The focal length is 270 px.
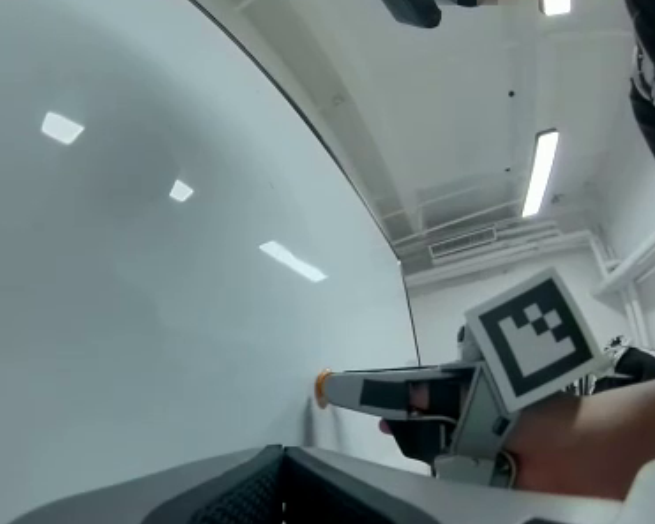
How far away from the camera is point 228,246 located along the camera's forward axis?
0.605 feet

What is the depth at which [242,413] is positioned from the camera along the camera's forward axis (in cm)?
14.1

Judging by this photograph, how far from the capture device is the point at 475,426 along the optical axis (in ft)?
0.43

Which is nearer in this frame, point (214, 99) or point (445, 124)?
point (214, 99)

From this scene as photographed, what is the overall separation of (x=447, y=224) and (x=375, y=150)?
147.3 centimetres

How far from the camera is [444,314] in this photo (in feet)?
12.77

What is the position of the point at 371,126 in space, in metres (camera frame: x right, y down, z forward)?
(0.423, -1.254, 2.426)

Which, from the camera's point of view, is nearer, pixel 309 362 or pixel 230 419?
pixel 230 419

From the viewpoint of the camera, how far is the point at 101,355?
83 millimetres

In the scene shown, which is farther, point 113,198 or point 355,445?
point 355,445

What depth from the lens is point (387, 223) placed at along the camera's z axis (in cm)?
378.1

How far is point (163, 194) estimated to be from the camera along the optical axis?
145mm

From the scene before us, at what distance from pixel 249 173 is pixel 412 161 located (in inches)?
117.13

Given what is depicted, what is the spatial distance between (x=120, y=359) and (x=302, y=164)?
35.4 cm

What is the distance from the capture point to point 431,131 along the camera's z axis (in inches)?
101.92

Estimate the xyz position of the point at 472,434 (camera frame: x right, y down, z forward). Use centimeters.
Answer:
(9.0, 9.7, 13.1)

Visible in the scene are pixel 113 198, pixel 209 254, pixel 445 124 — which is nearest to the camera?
pixel 113 198

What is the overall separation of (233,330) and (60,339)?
0.10m

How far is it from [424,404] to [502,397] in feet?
0.19

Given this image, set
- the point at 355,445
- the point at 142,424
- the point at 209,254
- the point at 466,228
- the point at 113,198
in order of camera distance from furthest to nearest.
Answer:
the point at 466,228
the point at 355,445
the point at 209,254
the point at 113,198
the point at 142,424

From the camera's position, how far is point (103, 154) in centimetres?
11.4

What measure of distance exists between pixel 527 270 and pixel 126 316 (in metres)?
4.79

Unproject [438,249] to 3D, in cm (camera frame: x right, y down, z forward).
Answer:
(151.7, -19.6, 363.5)
